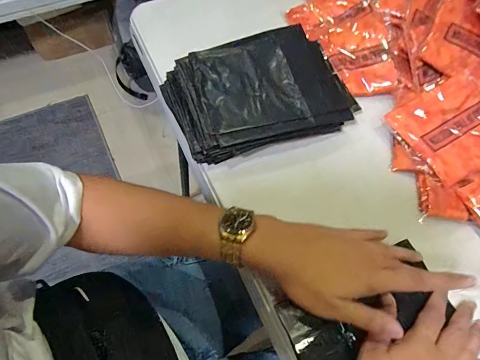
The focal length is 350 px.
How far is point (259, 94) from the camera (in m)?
0.454
